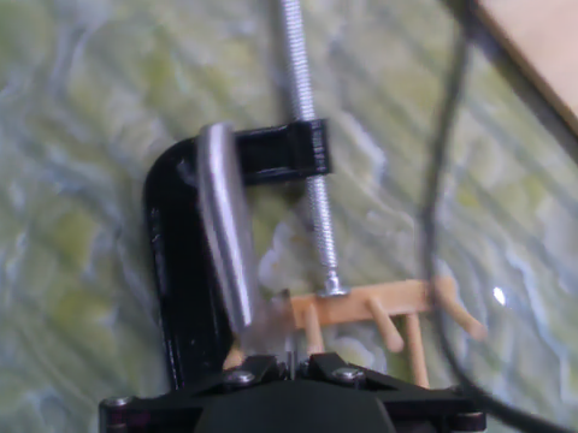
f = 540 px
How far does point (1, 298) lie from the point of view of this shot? ~0.397 m
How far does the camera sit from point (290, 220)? ~0.390 m
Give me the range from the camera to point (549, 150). ~0.385 m
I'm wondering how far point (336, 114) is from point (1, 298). ~0.273 m
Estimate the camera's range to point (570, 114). ~0.371 m
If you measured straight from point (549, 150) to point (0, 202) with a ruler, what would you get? ~0.392 m
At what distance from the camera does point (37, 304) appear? ~0.397 m
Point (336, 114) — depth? ~0.386 m
